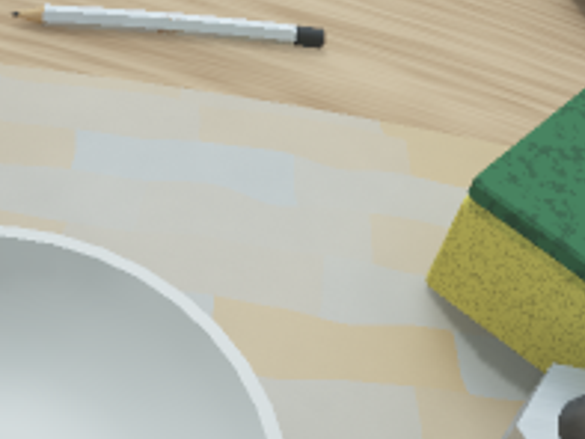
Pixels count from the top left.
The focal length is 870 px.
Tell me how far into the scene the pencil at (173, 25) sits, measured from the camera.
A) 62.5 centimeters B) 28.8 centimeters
B
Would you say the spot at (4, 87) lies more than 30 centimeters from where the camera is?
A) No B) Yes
A
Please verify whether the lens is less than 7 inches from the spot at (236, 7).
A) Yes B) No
B
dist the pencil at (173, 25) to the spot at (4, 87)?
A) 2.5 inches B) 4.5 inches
A
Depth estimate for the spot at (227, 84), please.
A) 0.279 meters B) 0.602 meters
A
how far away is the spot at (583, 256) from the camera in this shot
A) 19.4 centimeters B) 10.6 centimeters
A
